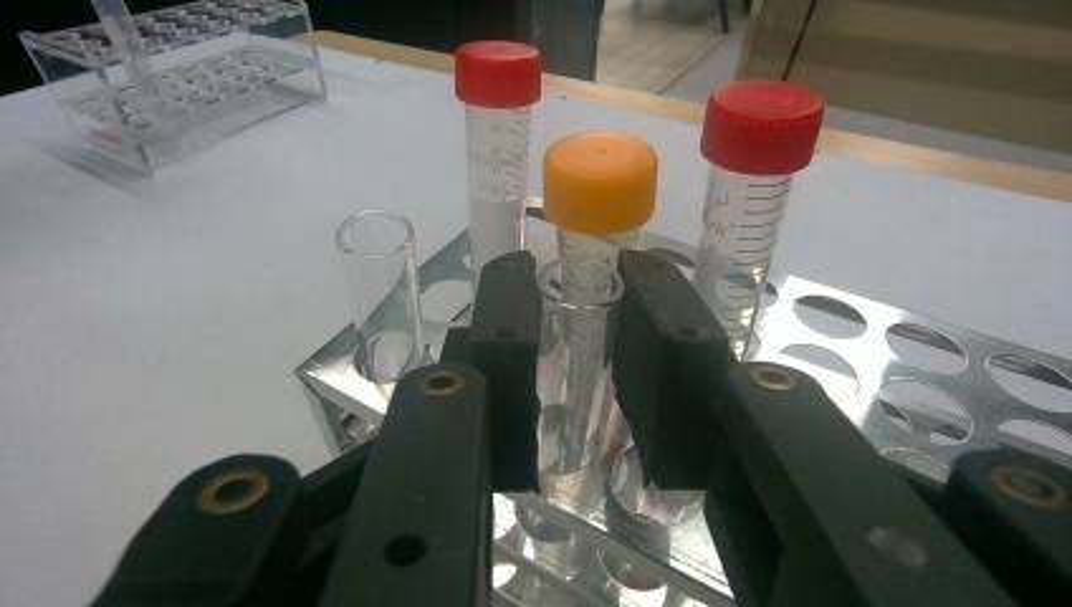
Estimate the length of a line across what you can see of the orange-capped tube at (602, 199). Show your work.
Actual size ≈ 1.9 cm
Opposite edges: (544, 199), (653, 199)
Apparent size = 653 - 544 = 109 px
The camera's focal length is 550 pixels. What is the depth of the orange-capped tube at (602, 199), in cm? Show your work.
Depth = focal length · actual size / apparent size = 550 · 1.9 / 109 = 9.6 cm
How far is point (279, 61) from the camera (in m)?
0.432
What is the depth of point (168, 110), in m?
0.352
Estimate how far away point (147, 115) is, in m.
0.342
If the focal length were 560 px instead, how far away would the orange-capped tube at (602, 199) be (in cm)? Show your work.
Depth = focal length · actual size / apparent size = 560 · 1.9 / 109 = 9.8 cm
